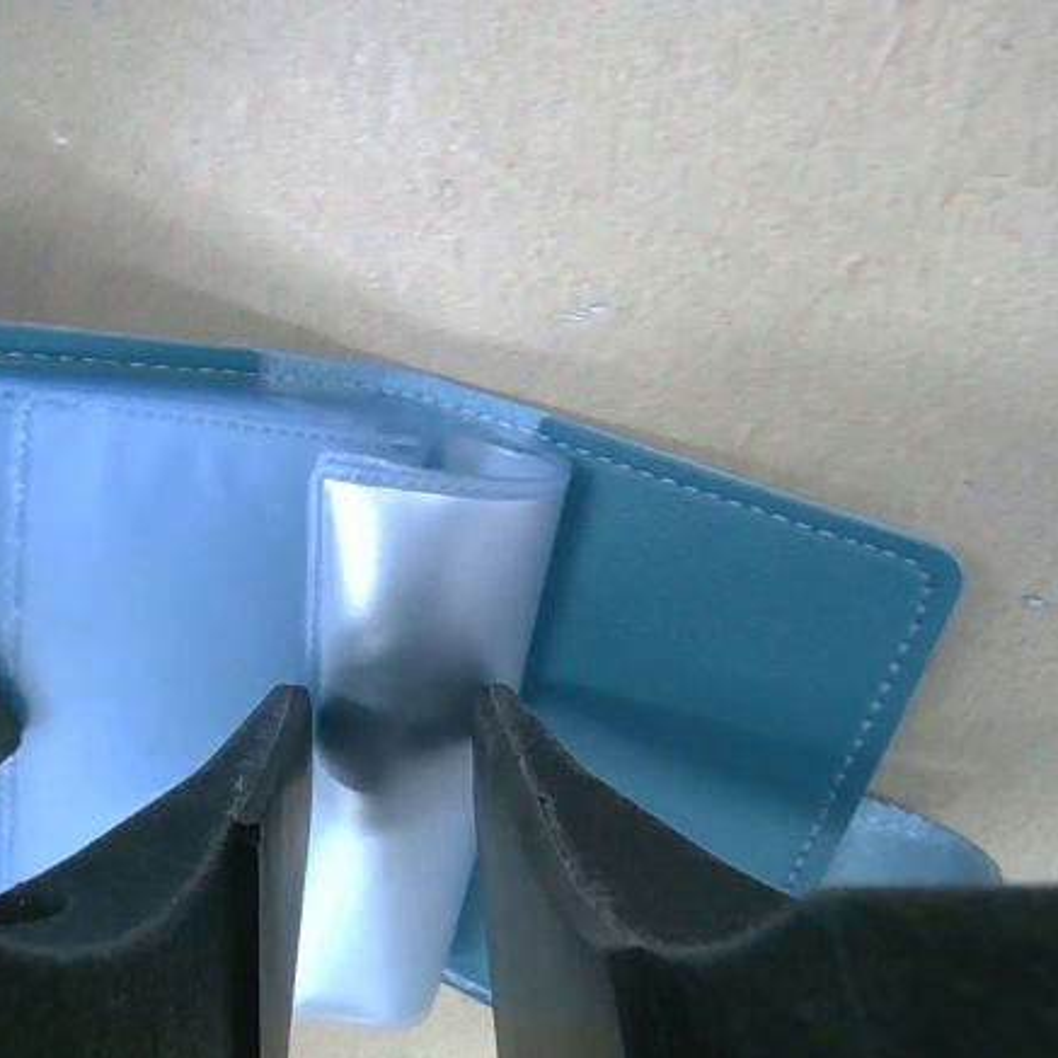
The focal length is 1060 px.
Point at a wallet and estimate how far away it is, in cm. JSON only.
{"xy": [158, 526], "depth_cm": 13.8}
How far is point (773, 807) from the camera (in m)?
0.152
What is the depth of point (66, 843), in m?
0.158
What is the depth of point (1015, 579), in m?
0.140
